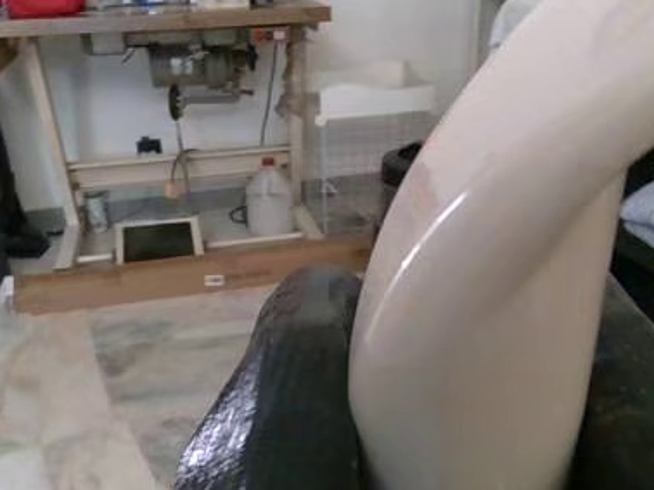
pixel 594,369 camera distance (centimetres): 6.7
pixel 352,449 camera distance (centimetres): 6.1
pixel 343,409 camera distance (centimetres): 6.4
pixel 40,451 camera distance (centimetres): 129.3
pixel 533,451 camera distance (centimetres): 6.0
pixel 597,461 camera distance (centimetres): 6.2
